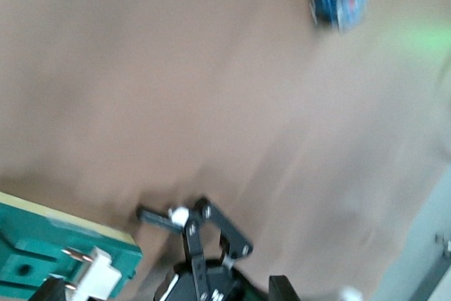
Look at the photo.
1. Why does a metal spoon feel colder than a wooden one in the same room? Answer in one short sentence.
Metal conducts heat away from your hand faster than wood does.
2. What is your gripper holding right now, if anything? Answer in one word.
Nothing
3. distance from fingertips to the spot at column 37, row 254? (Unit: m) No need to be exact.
0.09 m.
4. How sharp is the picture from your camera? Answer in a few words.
Blurry, especially the background
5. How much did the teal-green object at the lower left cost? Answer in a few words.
Can't tell from the photo
